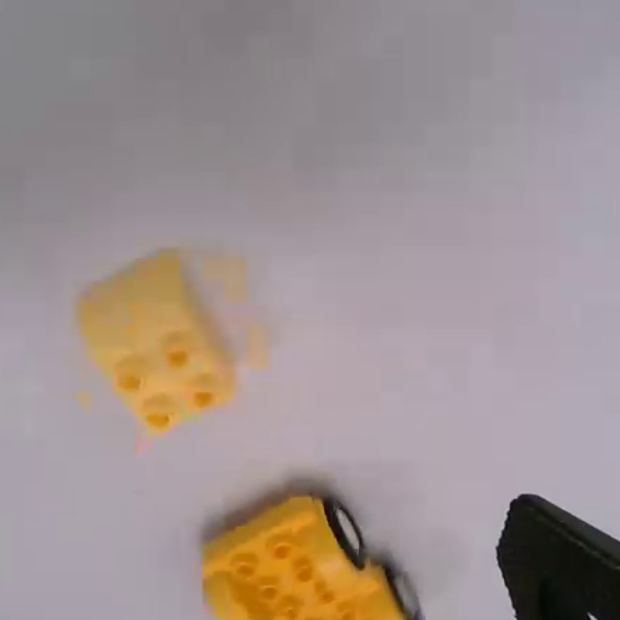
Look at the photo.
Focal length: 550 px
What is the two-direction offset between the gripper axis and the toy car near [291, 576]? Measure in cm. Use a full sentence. Move the gripper 2.0 centimeters to the right and 9.8 centimeters down.
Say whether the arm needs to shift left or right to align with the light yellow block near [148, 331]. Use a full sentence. With the gripper as reference, the light yellow block near [148, 331] sits to the left.
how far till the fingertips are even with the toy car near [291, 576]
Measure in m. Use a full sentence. In the gripper's forward direction, the gap from the tips to the toy car near [291, 576] measures 0.071 meters.
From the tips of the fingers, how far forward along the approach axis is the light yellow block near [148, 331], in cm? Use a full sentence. The approach depth from the fingertips to the light yellow block near [148, 331] is about 6.7 centimeters.
